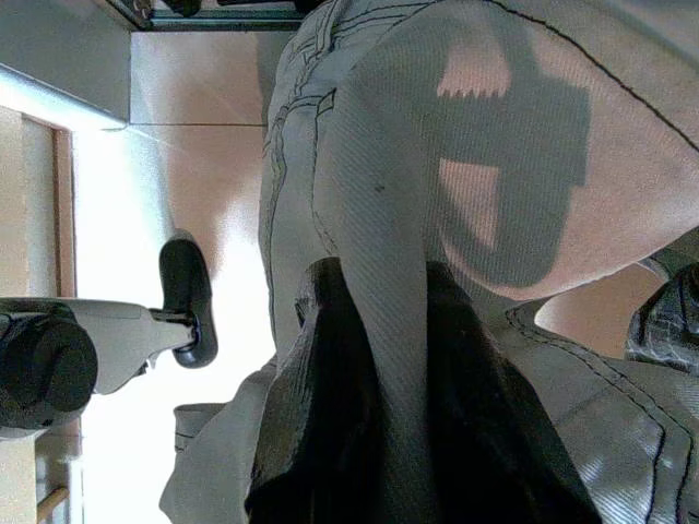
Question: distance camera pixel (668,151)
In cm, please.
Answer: 10.6 cm, roughly.

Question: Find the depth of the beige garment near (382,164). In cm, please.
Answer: Roughly 7.9 cm.

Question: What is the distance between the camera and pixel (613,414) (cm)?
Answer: Around 10.5 cm.

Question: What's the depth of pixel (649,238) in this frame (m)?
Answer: I'd estimate 0.116 m.

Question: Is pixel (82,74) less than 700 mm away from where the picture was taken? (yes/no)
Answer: Yes.

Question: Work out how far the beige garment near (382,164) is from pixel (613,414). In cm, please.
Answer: Close to 8.3 cm.

